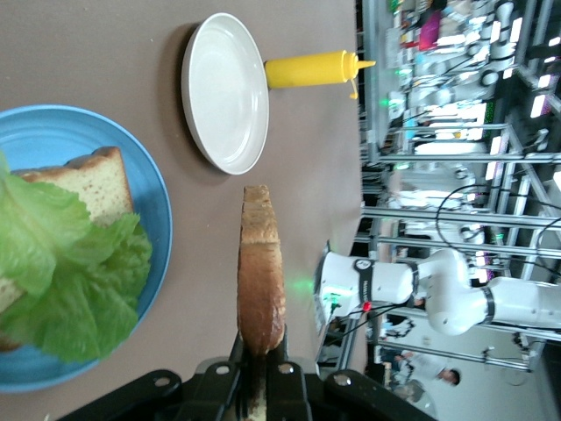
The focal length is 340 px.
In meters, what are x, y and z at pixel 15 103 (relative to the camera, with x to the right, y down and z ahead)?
(-0.187, -0.077, 0.235)

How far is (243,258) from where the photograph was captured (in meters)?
0.138

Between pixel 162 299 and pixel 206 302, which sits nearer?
pixel 162 299

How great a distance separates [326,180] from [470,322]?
540 mm

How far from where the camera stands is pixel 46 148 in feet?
0.818

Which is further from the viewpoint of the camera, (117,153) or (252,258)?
(117,153)

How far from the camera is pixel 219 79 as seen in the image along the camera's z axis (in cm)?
45.2

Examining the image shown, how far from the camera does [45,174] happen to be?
0.239 m

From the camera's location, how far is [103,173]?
0.276 m

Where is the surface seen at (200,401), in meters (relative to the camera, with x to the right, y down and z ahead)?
(-0.023, 0.052, 0.094)

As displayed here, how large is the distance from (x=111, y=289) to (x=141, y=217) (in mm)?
81

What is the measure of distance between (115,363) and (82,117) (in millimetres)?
229

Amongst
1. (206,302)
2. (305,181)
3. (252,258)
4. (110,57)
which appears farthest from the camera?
(305,181)

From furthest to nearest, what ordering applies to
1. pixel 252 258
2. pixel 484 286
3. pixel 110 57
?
pixel 484 286, pixel 110 57, pixel 252 258

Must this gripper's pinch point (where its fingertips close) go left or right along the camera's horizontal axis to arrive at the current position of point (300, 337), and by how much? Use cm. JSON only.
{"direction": "right", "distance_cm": 5.3}

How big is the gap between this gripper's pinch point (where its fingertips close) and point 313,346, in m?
0.886

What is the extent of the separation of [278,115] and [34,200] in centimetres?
49.8

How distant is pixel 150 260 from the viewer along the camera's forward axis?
1.098ft

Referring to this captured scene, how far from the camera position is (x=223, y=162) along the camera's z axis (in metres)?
0.464

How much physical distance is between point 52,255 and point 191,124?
20.6 cm

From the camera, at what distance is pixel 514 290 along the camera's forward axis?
0.875 meters

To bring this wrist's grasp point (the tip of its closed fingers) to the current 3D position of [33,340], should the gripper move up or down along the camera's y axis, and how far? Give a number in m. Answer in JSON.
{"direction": "down", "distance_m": 0.023}

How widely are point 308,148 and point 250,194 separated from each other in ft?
2.217

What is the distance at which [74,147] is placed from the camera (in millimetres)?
269

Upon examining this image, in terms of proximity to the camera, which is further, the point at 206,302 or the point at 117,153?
the point at 206,302

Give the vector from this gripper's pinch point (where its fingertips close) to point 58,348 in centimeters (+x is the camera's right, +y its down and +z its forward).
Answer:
(-14.5, 3.0, 6.8)

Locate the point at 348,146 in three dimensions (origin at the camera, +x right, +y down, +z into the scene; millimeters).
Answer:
(247, -256, 1294)
